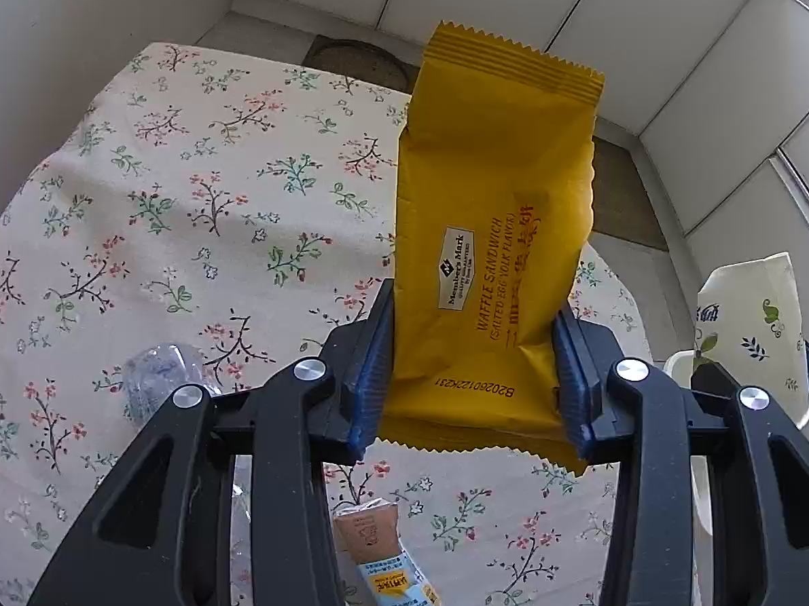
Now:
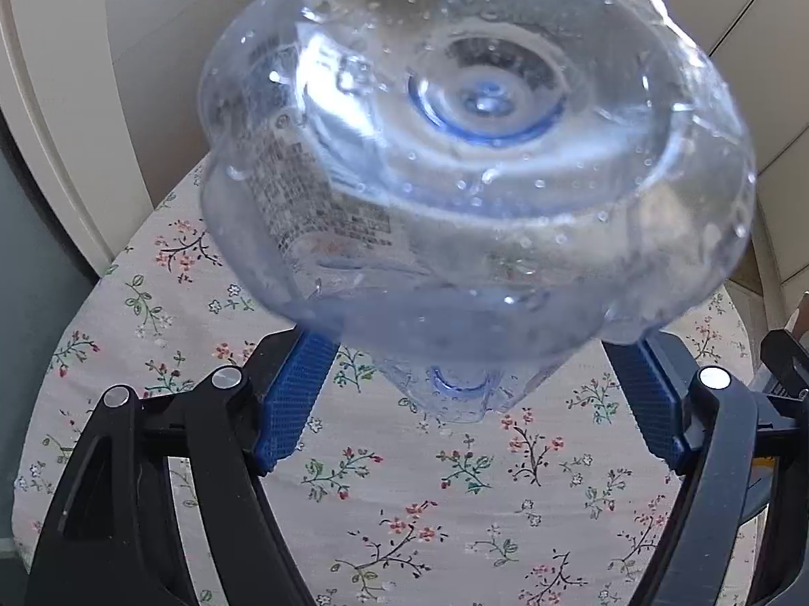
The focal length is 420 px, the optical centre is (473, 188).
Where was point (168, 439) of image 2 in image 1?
on the gripper
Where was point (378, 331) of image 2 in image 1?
moved
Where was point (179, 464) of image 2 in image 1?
[21, 508]
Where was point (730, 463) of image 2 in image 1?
on the gripper
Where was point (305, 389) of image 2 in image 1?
on the gripper
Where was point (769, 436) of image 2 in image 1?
on the gripper
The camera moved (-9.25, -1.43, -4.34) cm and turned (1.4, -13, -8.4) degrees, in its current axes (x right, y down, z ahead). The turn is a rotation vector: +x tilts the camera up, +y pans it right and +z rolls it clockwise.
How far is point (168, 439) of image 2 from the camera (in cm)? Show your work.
Same point in image 1: it moves with the camera, so can't triangulate
Estimated depth ≈ 5.3 cm
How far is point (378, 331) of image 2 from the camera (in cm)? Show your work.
Same point in image 1: it moved, so can't triangulate
Estimated depth ≈ 6.3 cm
